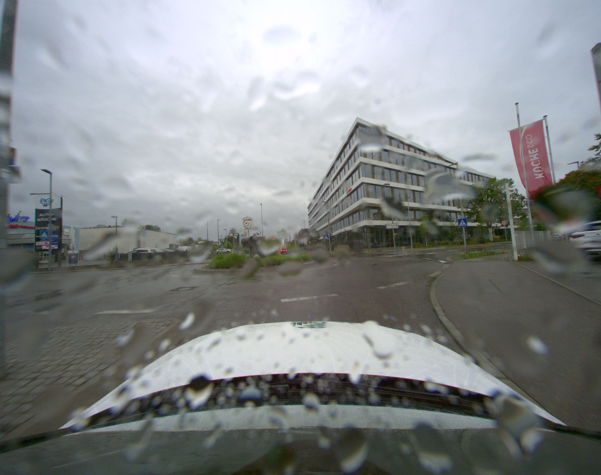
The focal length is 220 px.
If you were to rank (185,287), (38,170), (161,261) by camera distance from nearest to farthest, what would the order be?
(38,170)
(185,287)
(161,261)

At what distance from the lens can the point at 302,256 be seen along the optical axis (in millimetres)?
17413

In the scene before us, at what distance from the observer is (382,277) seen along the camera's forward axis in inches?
339

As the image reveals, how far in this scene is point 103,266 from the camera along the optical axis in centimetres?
2131

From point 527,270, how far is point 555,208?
13.9 metres

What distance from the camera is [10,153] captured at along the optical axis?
2.50m

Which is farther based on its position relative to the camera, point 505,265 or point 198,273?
point 198,273

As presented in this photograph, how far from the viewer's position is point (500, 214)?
46523mm

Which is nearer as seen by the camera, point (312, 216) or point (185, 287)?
point (185, 287)

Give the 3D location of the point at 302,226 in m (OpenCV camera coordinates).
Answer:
(-0.29, -1.39, 34.42)

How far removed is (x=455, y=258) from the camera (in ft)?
50.6

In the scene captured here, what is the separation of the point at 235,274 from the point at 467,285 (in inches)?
419

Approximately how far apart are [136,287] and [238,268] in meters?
5.83

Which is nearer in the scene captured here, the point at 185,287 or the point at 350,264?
the point at 185,287

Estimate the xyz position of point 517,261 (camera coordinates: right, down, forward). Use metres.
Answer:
(10.05, 1.16, 10.61)

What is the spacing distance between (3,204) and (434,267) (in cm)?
1275

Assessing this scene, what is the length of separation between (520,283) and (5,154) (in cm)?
977

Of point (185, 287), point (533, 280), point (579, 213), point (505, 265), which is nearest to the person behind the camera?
point (533, 280)

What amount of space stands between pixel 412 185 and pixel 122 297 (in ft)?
191

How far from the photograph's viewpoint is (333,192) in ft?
230

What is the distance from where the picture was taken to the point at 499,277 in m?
6.73

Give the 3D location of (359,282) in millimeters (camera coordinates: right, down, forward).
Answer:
(1906, 1594, 7881)

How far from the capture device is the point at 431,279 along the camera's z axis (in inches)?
301
